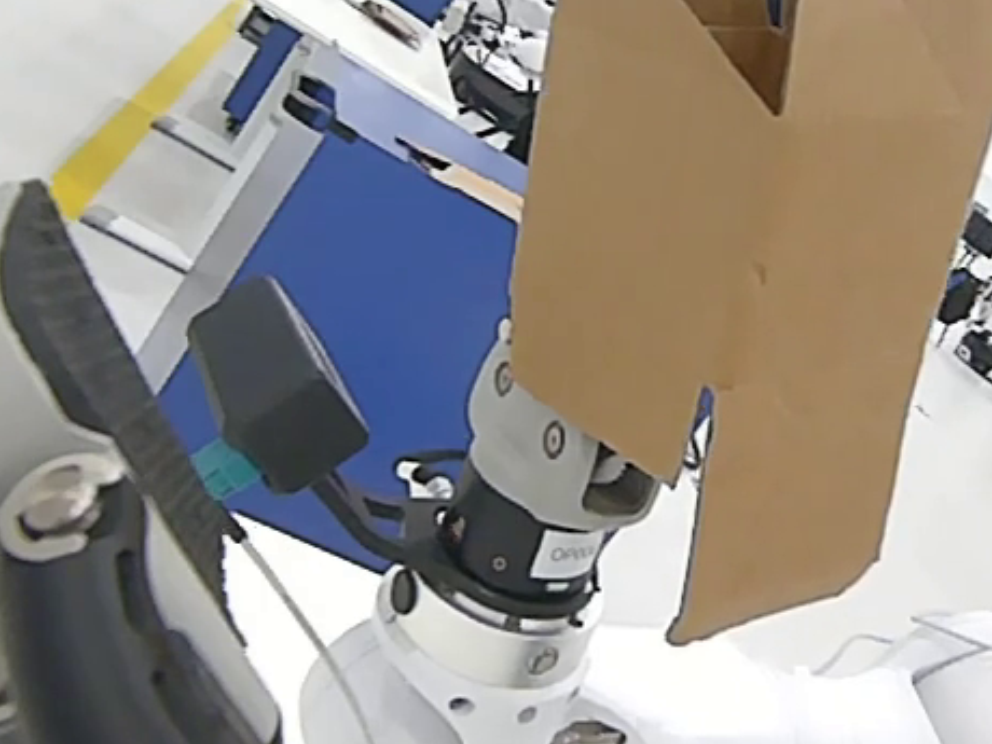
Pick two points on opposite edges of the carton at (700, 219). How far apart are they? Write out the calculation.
Physical span ≈ 12.1 cm
Edge pixels: (530, 172), (941, 286)
Span in the image = √((941 − 530)² + (286 − 172)²) = 427 px
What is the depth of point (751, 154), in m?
0.25
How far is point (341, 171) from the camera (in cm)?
113.9
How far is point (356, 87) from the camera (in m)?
1.39
